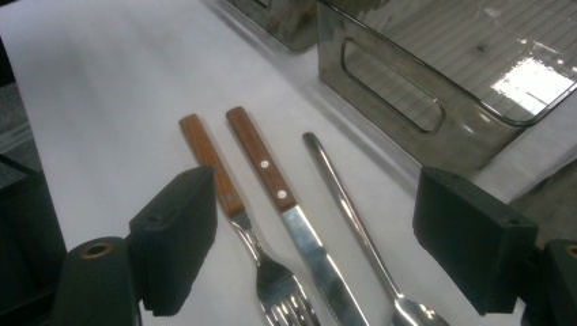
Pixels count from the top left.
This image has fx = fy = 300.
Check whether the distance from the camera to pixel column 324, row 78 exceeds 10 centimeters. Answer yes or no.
yes
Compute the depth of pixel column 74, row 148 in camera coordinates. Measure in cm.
24.9 centimeters
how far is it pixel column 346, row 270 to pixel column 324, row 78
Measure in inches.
6.2 inches
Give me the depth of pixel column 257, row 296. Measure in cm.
16.6 centimeters
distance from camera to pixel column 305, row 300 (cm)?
16.4 centimeters
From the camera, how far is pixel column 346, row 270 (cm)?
18.2 centimeters
